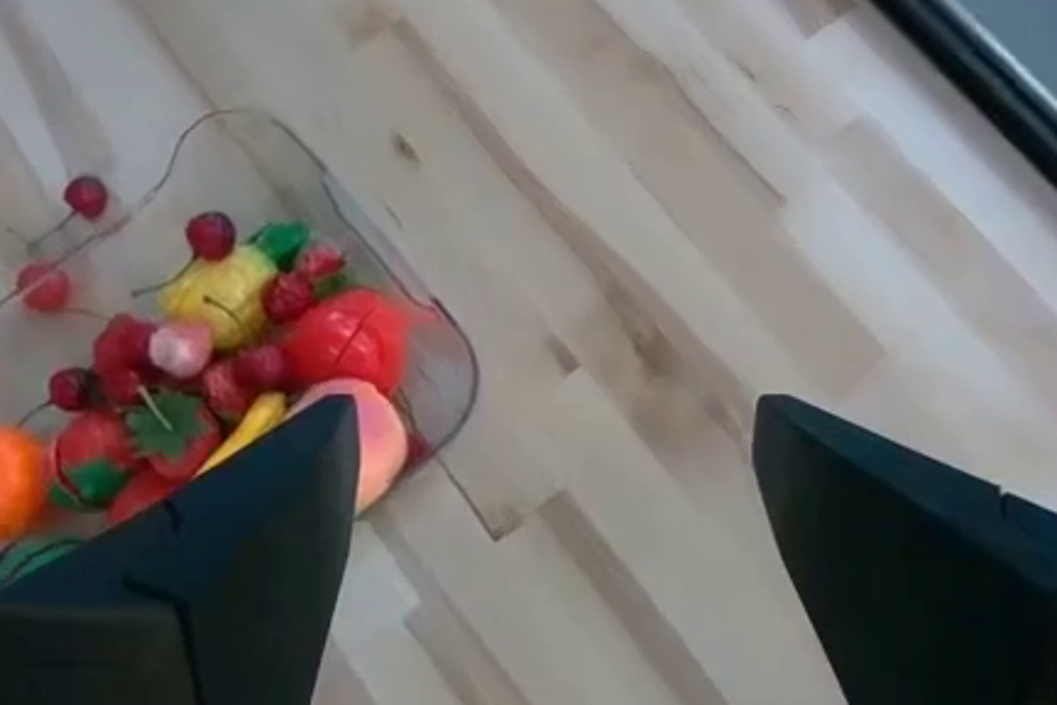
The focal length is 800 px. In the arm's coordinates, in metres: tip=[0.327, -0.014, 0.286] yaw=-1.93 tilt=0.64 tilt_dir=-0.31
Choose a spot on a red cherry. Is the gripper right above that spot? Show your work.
Red cherry: pixel (42, 280)
Going straight down, the gripper lands at: (547, 502)
Gap right in the picture ≈ -0.255 m
Gap up in the picture ≈ 0.108 m
Picture right, in the arm's axes = (cos(yaw), sin(yaw)) = (cos(-1.93), sin(-1.93)) = (-0.352, -0.936)
Picture up, in the arm's axes = (-sin(yaw), cos(yaw)) = (0.936, -0.352)
Move = gap right · picture right + gap up · picture up = -0.255 · (-0.352, -0.936) + 0.108 · (0.936, -0.352) = (0.191, 0.201) m
Target = tip + move = (0.327, -0.014) + (0.191, 0.201) = (0.518, 0.187) m
Distance to move = √(0.191² + 0.201²) = 0.277 m
Lined up (within 0.02 m)? 0.277 ≥ 0.02, so no
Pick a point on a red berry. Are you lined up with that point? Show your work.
Red berry: pixel (209, 231)
Going straight down, the gripper lands at: (547, 502)
Gap right in the picture ≈ -0.156 m
Gap up in the picture ≈ 0.120 m
Picture right, in the arm's axes = (cos(yaw), sin(yaw)) = (cos(-1.93), sin(-1.93)) = (-0.352, -0.936)
Picture up, in the arm's axes = (-sin(yaw), cos(yaw)) = (0.936, -0.352)
Move = gap right · picture right + gap up · picture up = -0.156 · (-0.352, -0.936) + 0.120 · (0.936, -0.352) = (0.167, 0.104) m
Target = tip + move = (0.327, -0.014) + (0.167, 0.104) = (0.494, 0.090) m
Distance to move = √(0.167² + 0.104²) = 0.197 m
Lined up (within 0.02 m)? 0.197 ≥ 0.02, so no
